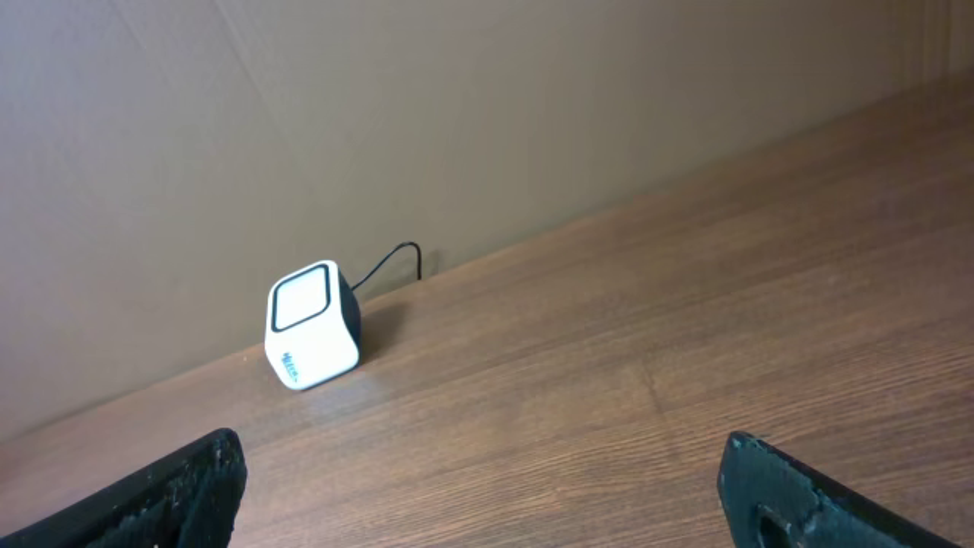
(1) right shift needed to reach the rounded white scanner? (Y/N)
Solution: N
(2) The rounded white scanner: how far in front of the fingers, along the direction the hand points? Give it in cm.
Solution: ~35.7 centimetres
